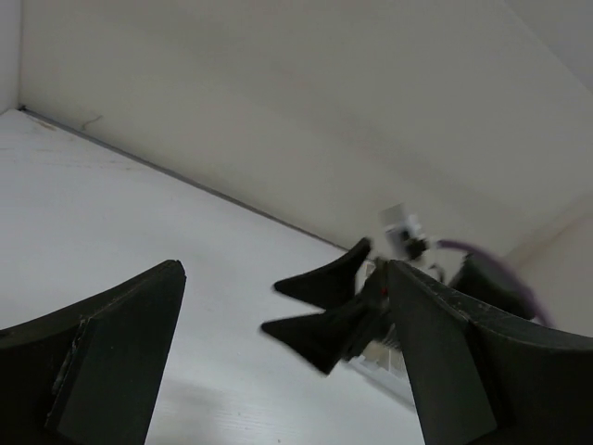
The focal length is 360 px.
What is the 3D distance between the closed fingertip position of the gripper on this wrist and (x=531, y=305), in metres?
0.260

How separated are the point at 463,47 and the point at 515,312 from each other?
489mm

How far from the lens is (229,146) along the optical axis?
702 millimetres

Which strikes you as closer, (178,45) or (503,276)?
(503,276)

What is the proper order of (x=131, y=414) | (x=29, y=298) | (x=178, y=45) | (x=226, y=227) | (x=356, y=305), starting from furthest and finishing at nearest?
(x=226, y=227) > (x=178, y=45) > (x=29, y=298) > (x=356, y=305) > (x=131, y=414)

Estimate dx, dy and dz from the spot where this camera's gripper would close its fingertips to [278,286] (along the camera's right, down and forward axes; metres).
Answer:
(-0.018, 0.051, 0.262)

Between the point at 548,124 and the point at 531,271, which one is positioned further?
the point at 531,271

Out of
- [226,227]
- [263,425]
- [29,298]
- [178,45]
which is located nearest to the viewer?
[29,298]

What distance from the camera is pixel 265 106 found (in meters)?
0.650

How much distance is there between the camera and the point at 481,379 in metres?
0.076

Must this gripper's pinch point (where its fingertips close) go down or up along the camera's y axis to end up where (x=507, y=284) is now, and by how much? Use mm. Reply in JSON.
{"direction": "down", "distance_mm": 33}

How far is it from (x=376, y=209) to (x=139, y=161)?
512 mm

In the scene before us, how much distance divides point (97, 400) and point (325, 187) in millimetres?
718

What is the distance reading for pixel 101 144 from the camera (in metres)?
0.666

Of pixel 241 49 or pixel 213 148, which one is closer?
pixel 241 49

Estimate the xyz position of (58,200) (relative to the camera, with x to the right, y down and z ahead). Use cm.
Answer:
(-35.9, -4.1, 53.6)

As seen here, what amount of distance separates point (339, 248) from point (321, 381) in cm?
35.5

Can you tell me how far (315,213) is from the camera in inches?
32.70

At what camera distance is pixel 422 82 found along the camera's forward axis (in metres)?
0.637

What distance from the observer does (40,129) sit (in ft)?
1.994

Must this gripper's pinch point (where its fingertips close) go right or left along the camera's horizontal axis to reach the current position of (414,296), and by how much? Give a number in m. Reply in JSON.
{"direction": "right", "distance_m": 0.043}

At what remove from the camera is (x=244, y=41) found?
0.573m

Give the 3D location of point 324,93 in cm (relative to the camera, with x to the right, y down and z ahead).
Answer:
(4.5, -23.8, 63.9)

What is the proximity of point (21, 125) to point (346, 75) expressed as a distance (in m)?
0.548

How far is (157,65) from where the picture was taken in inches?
23.29

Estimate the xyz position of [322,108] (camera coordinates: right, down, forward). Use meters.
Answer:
(0.043, -0.218, 0.658)

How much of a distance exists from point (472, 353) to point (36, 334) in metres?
0.092
